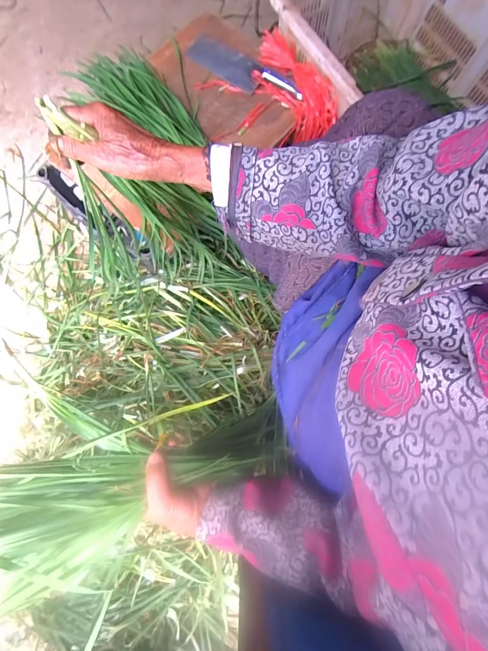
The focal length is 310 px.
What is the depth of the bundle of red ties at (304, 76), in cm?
69.9
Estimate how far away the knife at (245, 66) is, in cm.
69.8
